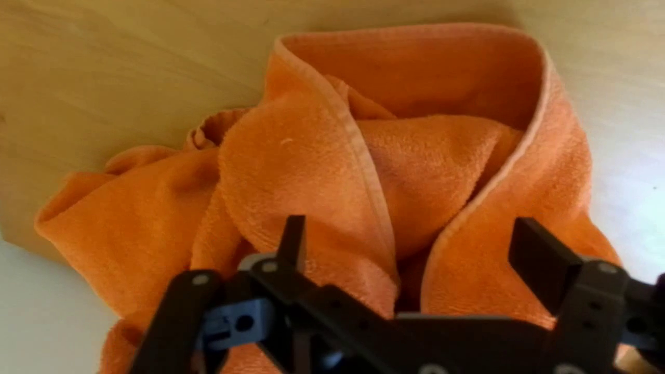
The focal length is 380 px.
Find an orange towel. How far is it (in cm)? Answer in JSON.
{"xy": [409, 141], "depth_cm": 18.4}
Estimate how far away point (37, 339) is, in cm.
37.9
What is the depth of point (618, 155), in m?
0.225
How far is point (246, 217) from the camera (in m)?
0.168
